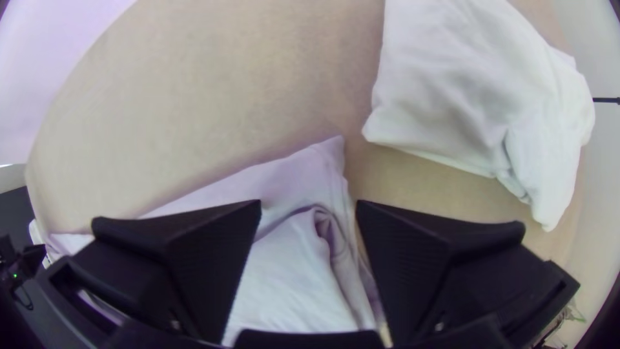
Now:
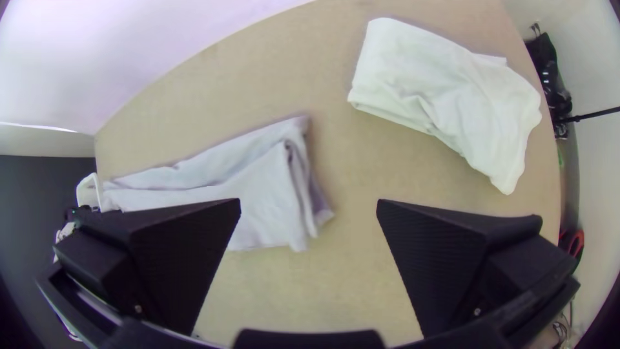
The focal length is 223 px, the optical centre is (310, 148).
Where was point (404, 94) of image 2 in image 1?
[487, 122]
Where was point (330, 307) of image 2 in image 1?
out of view
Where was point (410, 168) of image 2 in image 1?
hidden
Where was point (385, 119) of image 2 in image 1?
[427, 158]
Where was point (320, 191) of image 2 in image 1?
hidden
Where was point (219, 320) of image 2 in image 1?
out of view
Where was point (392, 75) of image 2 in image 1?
[471, 80]
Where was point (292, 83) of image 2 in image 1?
[230, 88]
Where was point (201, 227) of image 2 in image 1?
on the gripper
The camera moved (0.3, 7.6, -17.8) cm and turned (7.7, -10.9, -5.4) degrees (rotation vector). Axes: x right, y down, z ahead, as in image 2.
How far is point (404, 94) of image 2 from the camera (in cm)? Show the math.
Match in image 1: (487, 122)
Lens distortion: too large to triangulate
Depth by eye ~ 25.7 cm
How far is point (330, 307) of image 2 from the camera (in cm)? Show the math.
Match in image 1: out of view, so can't triangulate
Depth by eye ~ 31.1 cm
